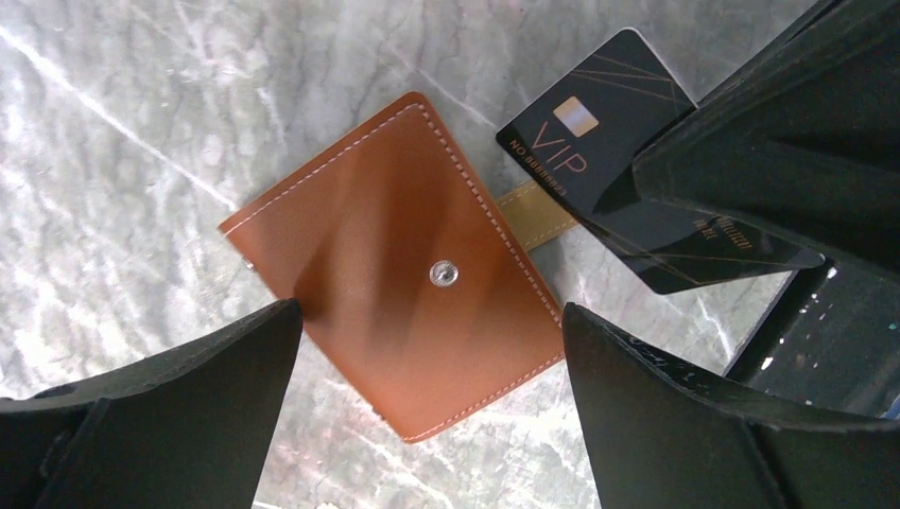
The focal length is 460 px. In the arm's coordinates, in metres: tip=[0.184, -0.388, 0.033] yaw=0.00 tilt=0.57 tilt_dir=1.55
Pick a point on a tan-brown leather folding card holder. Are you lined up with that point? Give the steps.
Tan-brown leather folding card holder: pixel (376, 239)
Where the gripper would land: (430, 304)
Offset right in the image ≈ -0.017 m
Offset up in the image ≈ 0.023 m
Image right, in the arm's axes = (cos(yaw), sin(yaw)) = (cos(0.00), sin(0.00)) = (1.000, 0.000)
Image up, in the arm's axes = (-sin(yaw), cos(yaw)) = (0.000, 1.000)
Move = offset right * image right + offset up * image up = -0.017 * (1.000, 0.000) + 0.023 * (0.000, 1.000) = (-0.017, 0.023) m
Target = tip + move = (0.184, -0.388) + (-0.017, 0.023) = (0.167, -0.365) m
Length of the move = sqrt((-0.017)^2 + 0.023^2) = 0.029 m
Lined up (within 0.02 m)? 0.029 >= 0.02, so no
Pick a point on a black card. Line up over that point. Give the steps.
Black card: pixel (576, 137)
Where the gripper would land: (430, 304)
Offset right in the image ≈ 0.047 m
Offset up in the image ≈ 0.055 m
Image right, in the arm's axes = (cos(yaw), sin(yaw)) = (cos(0.00), sin(0.00)) = (1.000, 0.000)
Image up, in the arm's axes = (-sin(yaw), cos(yaw)) = (0.000, 1.000)
Move = offset right * image right + offset up * image up = 0.047 * (1.000, 0.000) + 0.055 * (0.000, 1.000) = (0.047, 0.055) m
Target = tip + move = (0.184, -0.388) + (0.047, 0.055) = (0.231, -0.333) m
Length of the move = sqrt(0.047^2 + 0.055^2) = 0.072 m
Lined up before moving (within 0.02 m)? 0.072 >= 0.02, so no
